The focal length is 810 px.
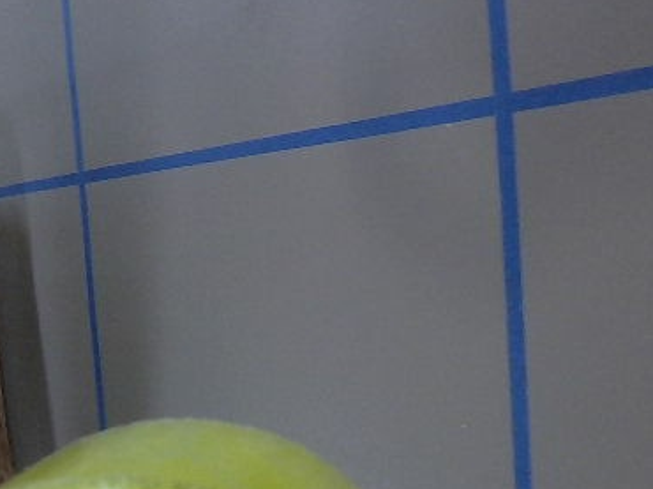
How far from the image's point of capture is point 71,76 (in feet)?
2.247

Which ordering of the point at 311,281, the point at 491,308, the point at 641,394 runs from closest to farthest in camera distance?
the point at 641,394 < the point at 491,308 < the point at 311,281

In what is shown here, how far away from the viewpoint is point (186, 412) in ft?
1.972

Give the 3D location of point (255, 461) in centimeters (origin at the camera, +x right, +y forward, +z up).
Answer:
(-1.1, 12.1, -3.3)

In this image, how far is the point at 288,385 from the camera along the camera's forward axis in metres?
0.527

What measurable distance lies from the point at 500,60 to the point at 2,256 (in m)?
0.554

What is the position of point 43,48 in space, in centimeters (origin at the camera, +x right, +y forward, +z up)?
(-24.3, 71.2, 16.7)

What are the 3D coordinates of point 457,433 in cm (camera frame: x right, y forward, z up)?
(7.2, 43.8, -10.3)

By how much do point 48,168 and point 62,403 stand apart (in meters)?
0.209

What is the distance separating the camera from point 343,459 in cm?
49.7

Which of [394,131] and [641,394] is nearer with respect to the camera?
[641,394]

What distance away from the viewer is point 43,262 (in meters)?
0.733

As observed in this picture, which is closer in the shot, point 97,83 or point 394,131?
point 394,131

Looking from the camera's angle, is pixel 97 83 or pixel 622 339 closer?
pixel 622 339

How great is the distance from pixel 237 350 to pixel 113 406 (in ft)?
0.554

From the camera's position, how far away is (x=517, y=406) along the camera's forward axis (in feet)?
1.356

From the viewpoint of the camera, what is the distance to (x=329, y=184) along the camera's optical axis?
495 millimetres

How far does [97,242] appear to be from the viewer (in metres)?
0.671

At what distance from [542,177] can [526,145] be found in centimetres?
1.8

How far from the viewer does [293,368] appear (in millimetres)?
522

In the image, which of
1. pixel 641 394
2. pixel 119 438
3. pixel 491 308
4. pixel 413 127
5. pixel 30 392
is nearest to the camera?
pixel 119 438

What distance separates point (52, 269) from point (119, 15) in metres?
0.232

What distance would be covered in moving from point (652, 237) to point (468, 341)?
0.367 ft
